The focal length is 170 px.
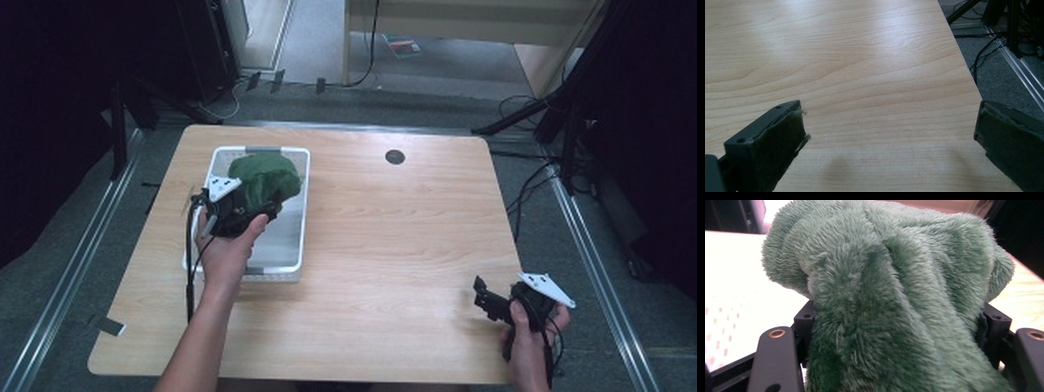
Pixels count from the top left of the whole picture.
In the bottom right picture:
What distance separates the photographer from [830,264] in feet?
0.231

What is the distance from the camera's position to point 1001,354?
74 millimetres

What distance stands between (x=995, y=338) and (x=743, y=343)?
0.791 feet

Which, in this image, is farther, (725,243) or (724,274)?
(725,243)

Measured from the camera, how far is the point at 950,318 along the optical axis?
6.2cm

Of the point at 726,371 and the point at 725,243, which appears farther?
the point at 725,243

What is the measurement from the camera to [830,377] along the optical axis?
6.3 centimetres

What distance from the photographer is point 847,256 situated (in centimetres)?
7.0

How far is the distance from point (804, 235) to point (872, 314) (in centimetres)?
4.8

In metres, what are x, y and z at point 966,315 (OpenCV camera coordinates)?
(0.039, 0.008, 0.073)

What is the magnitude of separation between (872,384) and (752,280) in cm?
28.6

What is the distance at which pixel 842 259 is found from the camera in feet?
0.230

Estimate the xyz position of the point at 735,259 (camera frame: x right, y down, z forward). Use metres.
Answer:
(-0.234, -0.062, 0.290)

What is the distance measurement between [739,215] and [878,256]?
139.0cm

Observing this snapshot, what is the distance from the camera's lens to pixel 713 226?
0.972 m

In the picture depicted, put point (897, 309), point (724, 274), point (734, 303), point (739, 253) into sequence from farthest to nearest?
point (739, 253), point (724, 274), point (734, 303), point (897, 309)

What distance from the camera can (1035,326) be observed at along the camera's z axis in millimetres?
323
